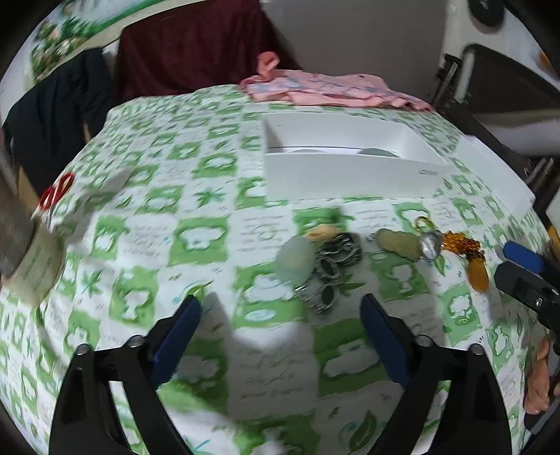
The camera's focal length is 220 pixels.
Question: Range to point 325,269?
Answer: about 13 cm

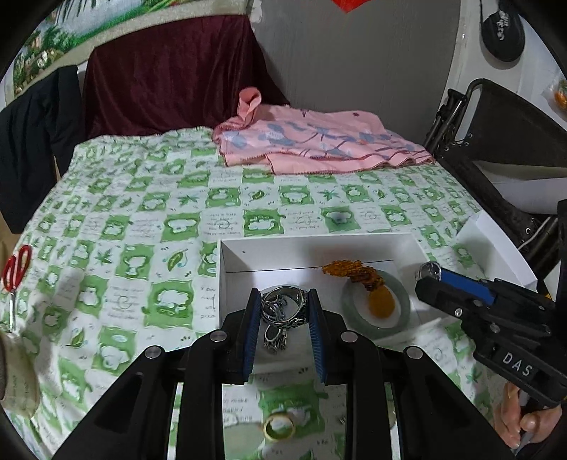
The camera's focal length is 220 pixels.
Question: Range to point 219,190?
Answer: about 28 cm

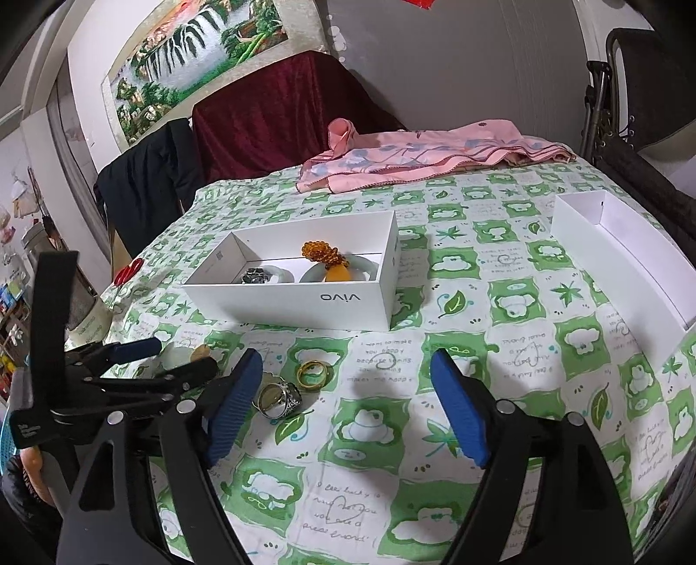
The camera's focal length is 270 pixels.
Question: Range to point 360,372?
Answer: about 16 cm

